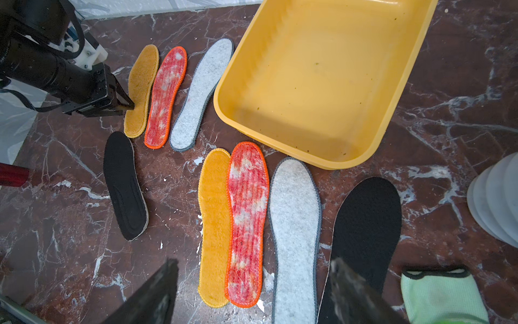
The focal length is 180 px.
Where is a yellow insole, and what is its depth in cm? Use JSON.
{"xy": [143, 73], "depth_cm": 44.7}
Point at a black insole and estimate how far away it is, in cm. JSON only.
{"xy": [367, 224], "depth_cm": 25.9}
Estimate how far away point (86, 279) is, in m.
0.347
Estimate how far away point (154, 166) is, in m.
0.377
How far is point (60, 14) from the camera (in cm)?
25.7
